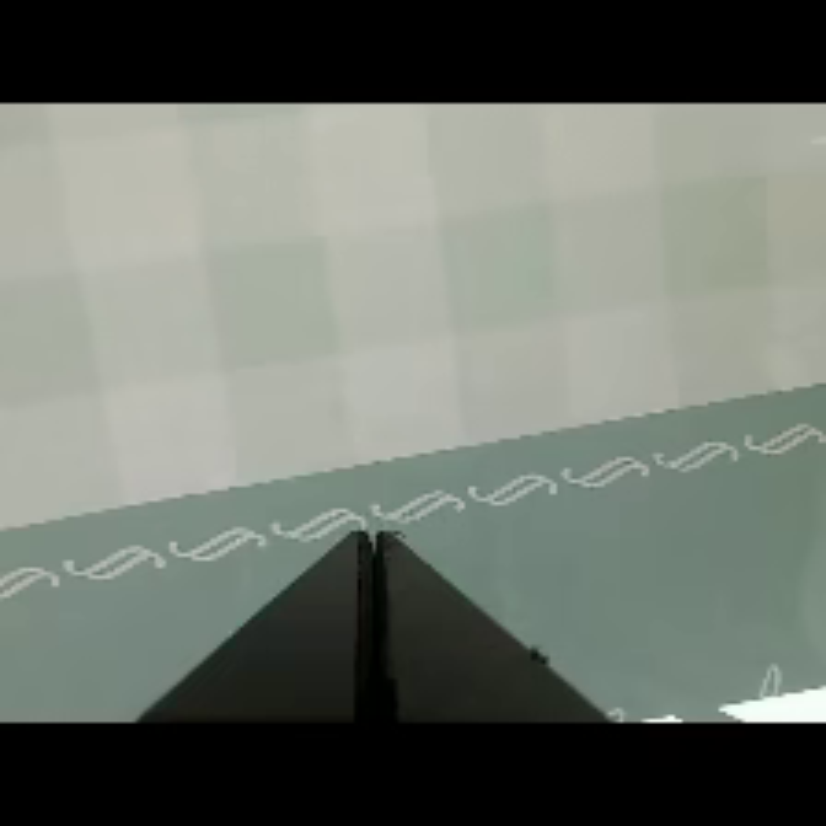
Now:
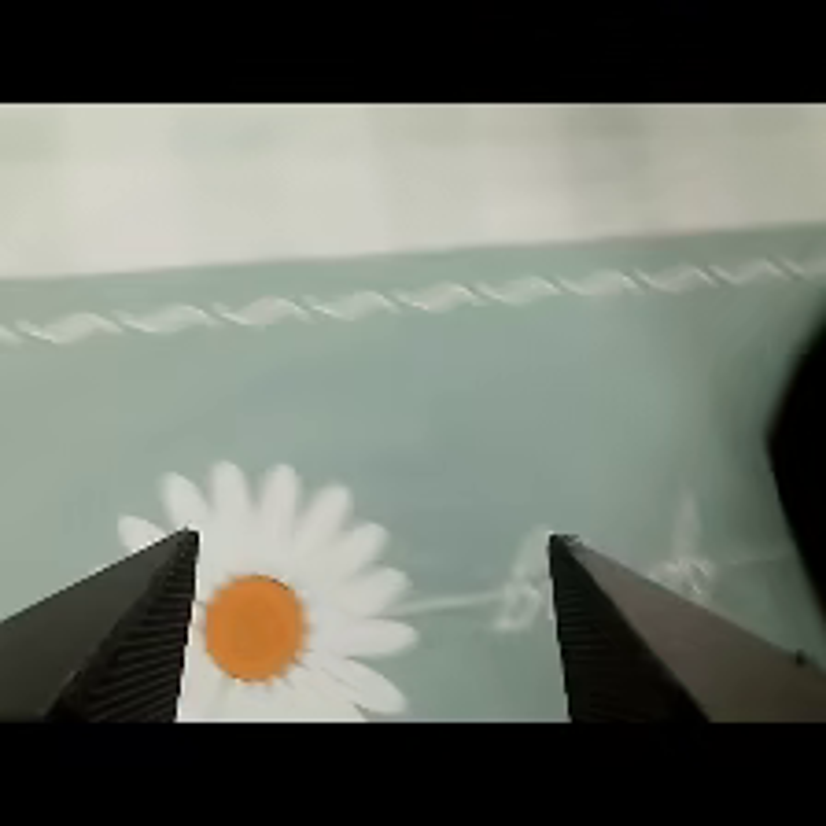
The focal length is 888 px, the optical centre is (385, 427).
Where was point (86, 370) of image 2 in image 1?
[143, 609]
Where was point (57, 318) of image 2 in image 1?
[107, 559]
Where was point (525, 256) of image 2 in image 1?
[610, 436]
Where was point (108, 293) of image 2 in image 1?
[159, 526]
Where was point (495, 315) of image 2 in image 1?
[576, 505]
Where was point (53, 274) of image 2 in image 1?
[99, 512]
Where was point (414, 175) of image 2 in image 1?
[486, 357]
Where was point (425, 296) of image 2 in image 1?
[499, 493]
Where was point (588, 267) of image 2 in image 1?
[680, 440]
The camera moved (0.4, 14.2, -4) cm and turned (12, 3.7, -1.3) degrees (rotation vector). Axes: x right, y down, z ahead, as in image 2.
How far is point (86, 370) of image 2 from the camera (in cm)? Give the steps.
Match in image 1: (143, 609)
Lens distortion: small
Without the rotation = (143, 609) rotated by (-12, -3.7, 1.3) degrees = (54, 814)
Parallax in y = 814 − 370 = 444 px
Pixels from centre = 814 − 427 = 387 px
Depth = (focal length × move down − pixels from centre × move ahead) / parallax = (888 × 14.2 − 387 × (-4)) / 444 = (12609.6 − (-1548)) / 444 = 14157.6 / 444 = 31.9 cm
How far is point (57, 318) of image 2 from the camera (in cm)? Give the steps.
Match in image 1: (107, 559)
Lens distortion: small
Without the rotation = (107, 559) rotated by (-12, -3.7, 1.3) degrees = (19, 756)
Parallax in y = 756 − 318 = 438 px
Pixels from centre = 756 − 427 = 329 px
Depth = (focal length × move down − pixels from centre × move ahead) / parallax = (888 × 14.2 − 329 × (-4)) / 438 = (12609.6 − (-1316)) / 438 = 13925.6 / 438 = 31.8 cm
